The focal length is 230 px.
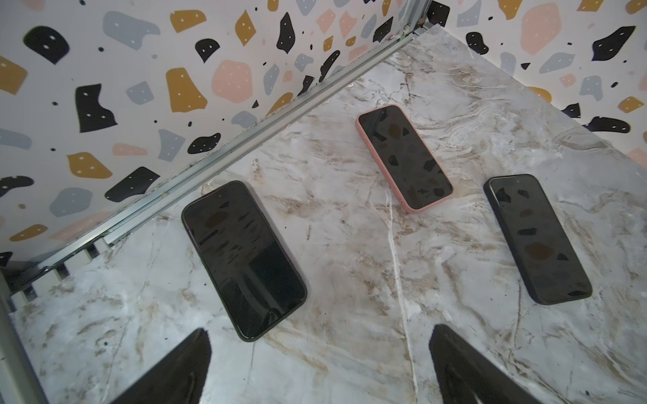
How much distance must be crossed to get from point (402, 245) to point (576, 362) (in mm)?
205

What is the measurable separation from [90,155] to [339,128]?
283 mm

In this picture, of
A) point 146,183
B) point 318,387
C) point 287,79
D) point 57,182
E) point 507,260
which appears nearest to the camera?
point 318,387

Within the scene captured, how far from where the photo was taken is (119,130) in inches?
9.30

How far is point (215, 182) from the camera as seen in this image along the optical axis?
274mm

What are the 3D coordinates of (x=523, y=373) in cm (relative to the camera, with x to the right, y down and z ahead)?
(20.5, 14.9, 22.6)

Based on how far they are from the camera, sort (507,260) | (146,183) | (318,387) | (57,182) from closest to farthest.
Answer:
(318,387)
(57,182)
(507,260)
(146,183)

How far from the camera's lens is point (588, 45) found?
0.343 m

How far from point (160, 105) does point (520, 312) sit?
449 millimetres

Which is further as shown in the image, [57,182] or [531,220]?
[531,220]

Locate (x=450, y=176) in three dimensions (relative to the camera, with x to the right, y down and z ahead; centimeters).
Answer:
(17.8, -4.6, 30.8)

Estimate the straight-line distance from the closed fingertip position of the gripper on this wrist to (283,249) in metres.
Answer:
0.153

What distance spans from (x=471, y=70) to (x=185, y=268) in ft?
1.711

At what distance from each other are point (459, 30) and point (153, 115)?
546 millimetres

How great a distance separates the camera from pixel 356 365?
215 millimetres

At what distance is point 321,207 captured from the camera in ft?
0.896

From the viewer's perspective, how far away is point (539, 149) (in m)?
0.343

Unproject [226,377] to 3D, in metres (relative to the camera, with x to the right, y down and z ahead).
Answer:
(-0.083, 0.138, 0.204)

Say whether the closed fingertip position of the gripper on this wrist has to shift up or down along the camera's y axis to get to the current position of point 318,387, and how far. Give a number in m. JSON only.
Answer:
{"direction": "down", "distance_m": 0.098}

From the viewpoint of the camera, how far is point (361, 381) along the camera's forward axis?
210 millimetres

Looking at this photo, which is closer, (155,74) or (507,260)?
(155,74)

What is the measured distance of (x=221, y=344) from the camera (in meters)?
0.213

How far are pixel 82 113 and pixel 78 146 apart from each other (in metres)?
0.033

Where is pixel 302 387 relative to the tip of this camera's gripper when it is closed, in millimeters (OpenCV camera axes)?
(-14, 97, 111)

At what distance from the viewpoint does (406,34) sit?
0.445 meters

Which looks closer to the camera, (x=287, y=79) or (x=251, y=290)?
(x=251, y=290)

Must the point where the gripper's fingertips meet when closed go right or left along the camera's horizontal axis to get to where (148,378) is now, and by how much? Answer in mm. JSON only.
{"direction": "left", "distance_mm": 50}
